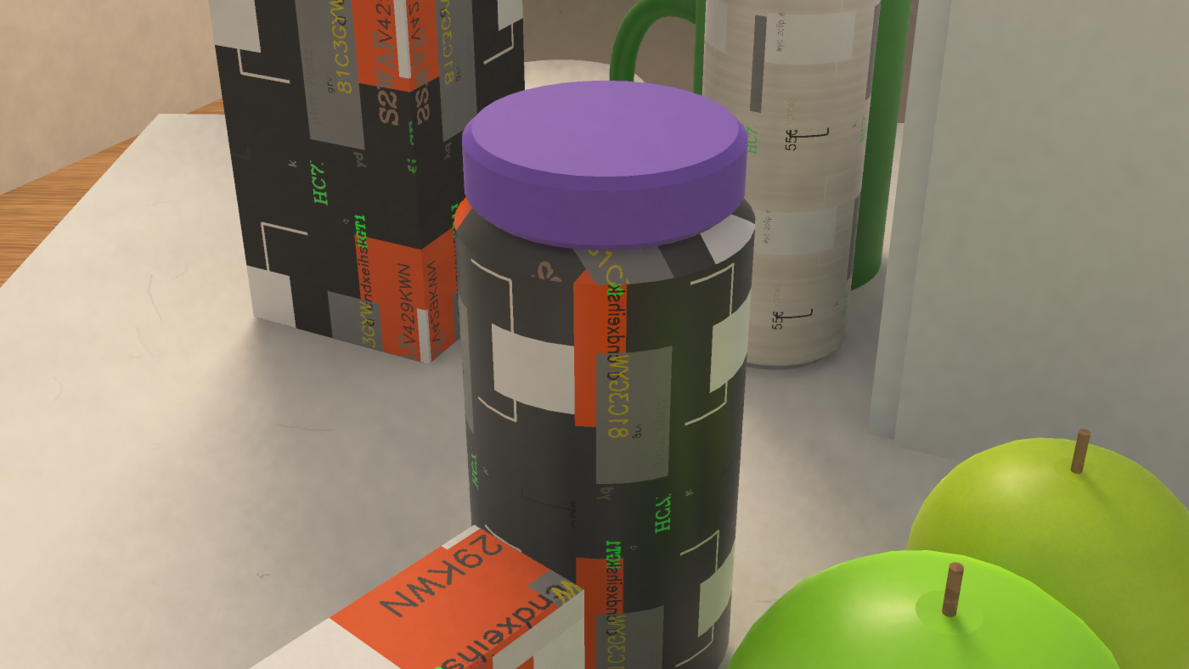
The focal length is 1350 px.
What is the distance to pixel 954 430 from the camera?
1.322ft

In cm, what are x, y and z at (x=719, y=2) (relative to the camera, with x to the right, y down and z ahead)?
(3.7, -9.9, 40.2)

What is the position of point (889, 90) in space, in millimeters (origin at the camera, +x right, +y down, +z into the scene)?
(104, -86, 472)

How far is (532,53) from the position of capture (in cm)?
81.6

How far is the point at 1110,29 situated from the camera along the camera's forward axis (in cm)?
33.3

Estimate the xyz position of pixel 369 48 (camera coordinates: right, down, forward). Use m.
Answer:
(-0.068, -0.087, 0.408)

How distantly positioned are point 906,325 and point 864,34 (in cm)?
8.8

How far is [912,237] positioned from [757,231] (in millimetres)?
58

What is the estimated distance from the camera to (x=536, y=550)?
28.8cm

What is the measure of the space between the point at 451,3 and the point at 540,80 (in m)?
0.188

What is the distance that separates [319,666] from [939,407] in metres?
0.234

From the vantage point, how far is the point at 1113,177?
34.9 centimetres

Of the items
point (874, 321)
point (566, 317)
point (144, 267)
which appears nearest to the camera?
point (566, 317)

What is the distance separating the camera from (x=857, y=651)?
232 mm

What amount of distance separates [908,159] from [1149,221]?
65mm

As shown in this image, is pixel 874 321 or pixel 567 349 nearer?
pixel 567 349

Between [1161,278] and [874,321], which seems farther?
[874,321]

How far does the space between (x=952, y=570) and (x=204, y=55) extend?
10.526 feet

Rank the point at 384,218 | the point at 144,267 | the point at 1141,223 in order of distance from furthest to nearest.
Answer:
the point at 144,267, the point at 384,218, the point at 1141,223

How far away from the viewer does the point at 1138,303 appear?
36.2 centimetres

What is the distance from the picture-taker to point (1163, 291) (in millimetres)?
357

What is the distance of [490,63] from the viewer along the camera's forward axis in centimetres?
44.8

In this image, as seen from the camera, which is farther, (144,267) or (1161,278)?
(144,267)
